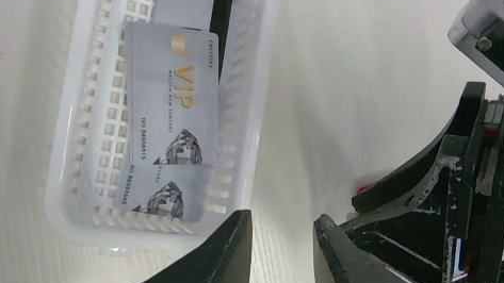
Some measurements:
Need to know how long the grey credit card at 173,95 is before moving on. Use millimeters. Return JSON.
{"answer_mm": 85}
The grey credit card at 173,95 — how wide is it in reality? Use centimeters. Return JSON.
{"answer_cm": 5.5}
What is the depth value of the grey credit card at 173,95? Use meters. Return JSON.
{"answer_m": 0.257}
